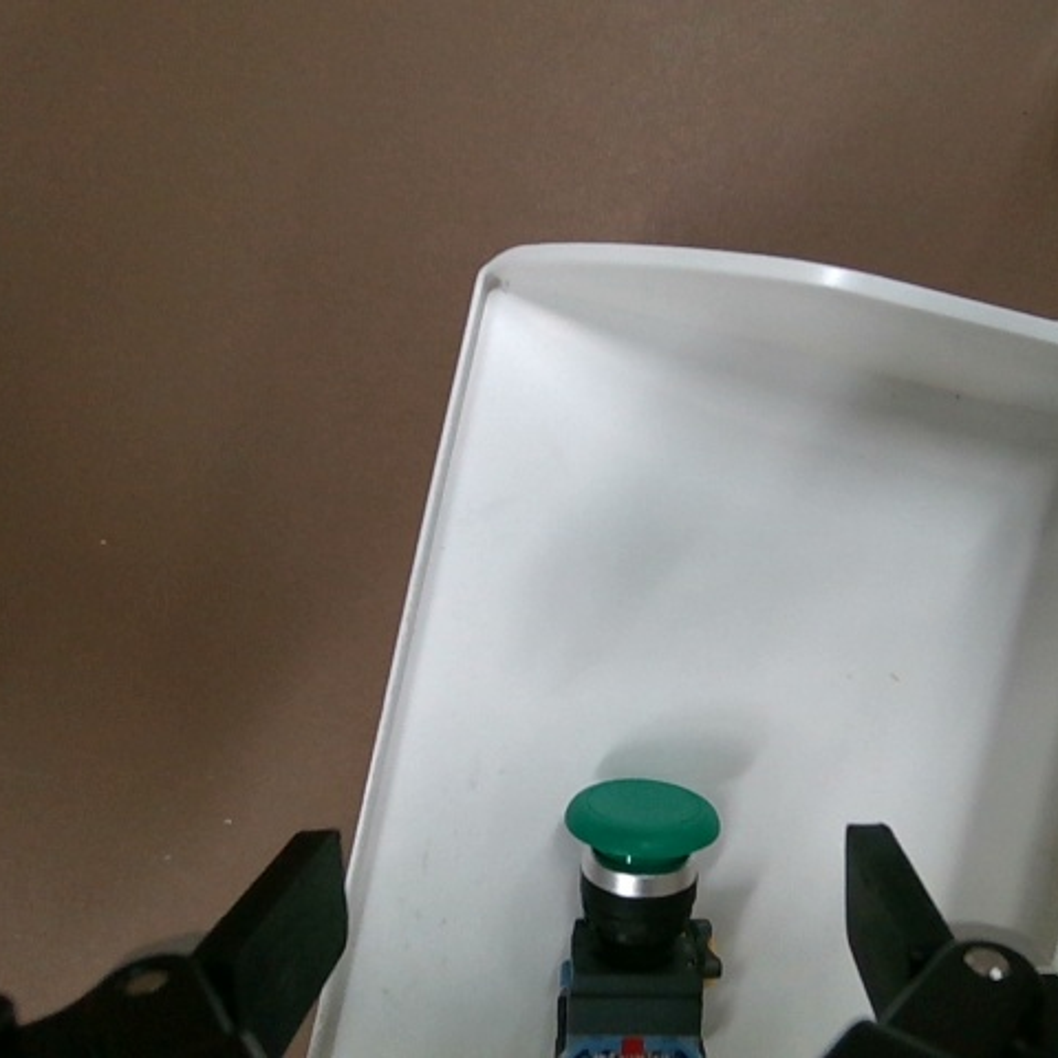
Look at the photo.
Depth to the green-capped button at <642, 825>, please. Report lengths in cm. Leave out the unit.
20.1
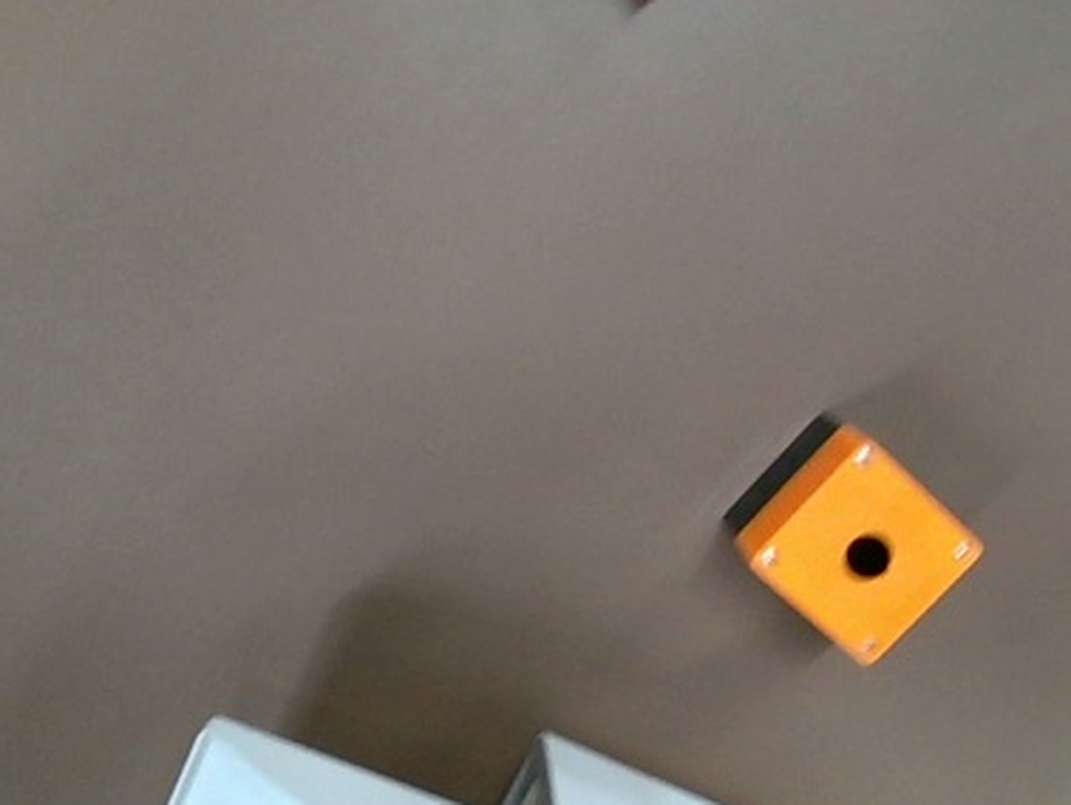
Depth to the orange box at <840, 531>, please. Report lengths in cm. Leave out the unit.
47.0
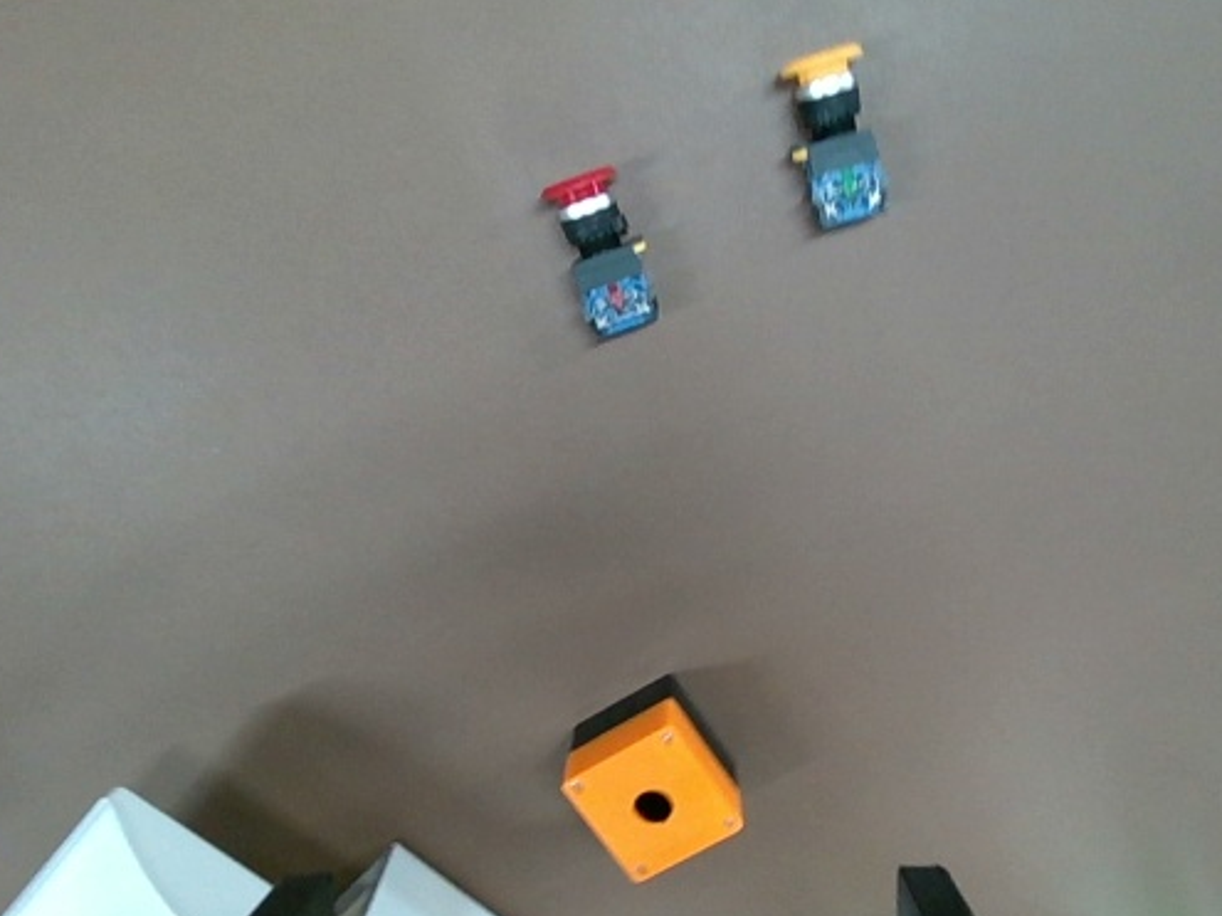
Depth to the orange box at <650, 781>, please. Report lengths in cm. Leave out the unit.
52.0
